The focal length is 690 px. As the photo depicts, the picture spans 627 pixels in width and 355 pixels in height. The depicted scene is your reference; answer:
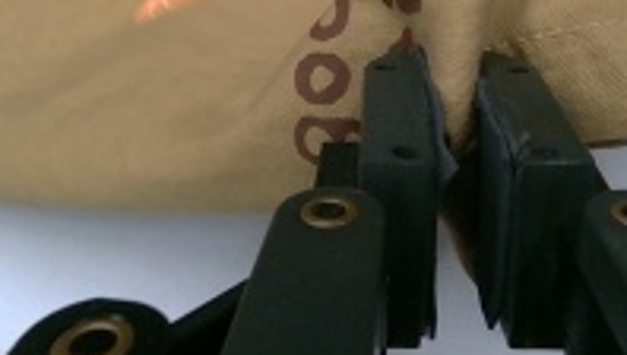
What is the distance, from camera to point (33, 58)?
0.665ft

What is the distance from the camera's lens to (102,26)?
0.203 meters

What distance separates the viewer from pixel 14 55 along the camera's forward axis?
0.205m

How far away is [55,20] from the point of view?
20.8 cm

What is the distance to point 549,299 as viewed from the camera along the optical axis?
8.0cm

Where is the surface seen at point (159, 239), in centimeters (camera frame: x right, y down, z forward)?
(-3.8, 1.5, 18.4)

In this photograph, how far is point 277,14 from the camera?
19.0cm

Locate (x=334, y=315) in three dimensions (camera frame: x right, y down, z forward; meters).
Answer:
(0.002, 0.012, 0.061)

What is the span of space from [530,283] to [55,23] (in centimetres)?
17.3

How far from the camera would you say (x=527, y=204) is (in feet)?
0.251

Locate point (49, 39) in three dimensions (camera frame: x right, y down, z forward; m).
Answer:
(-0.076, -0.040, 0.205)

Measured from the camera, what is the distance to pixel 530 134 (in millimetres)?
81

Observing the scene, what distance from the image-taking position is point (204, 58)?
186 mm
